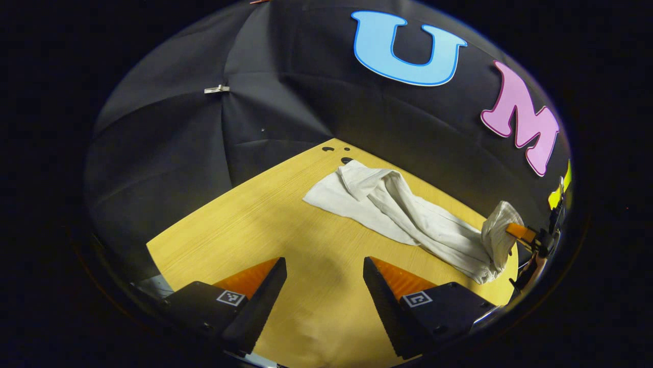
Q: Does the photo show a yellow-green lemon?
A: no
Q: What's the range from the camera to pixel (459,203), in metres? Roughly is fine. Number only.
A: 0.51
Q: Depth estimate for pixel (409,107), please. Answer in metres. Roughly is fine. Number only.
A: 0.38
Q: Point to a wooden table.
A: (265,225)
